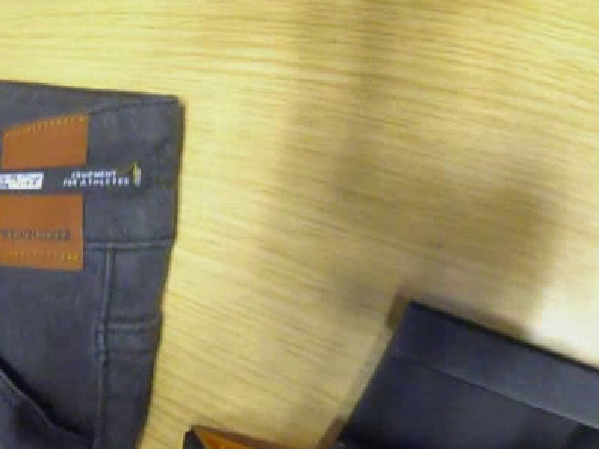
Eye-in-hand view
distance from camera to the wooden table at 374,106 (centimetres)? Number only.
14.4
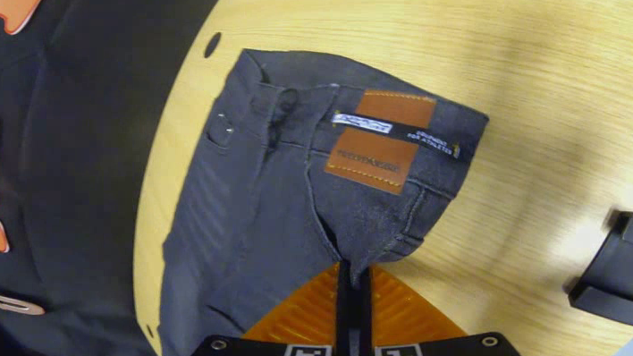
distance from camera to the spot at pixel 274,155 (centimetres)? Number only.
23.2
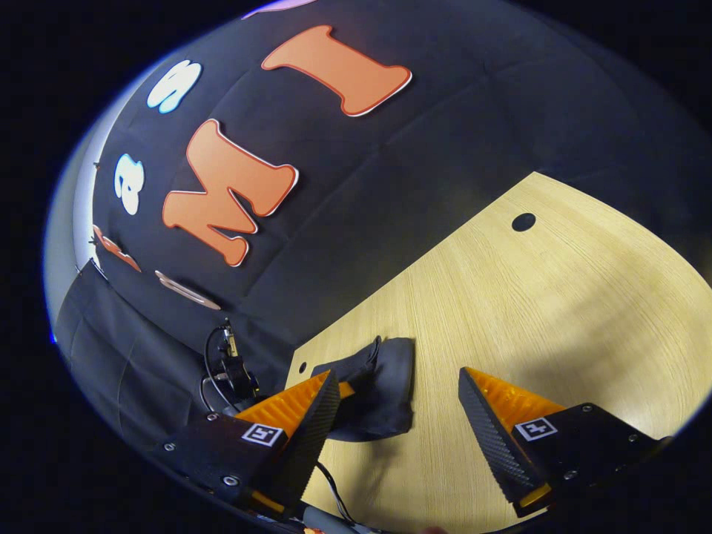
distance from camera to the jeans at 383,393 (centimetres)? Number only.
37.3
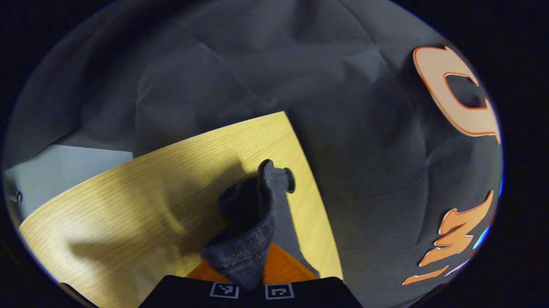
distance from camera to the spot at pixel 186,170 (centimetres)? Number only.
13.5
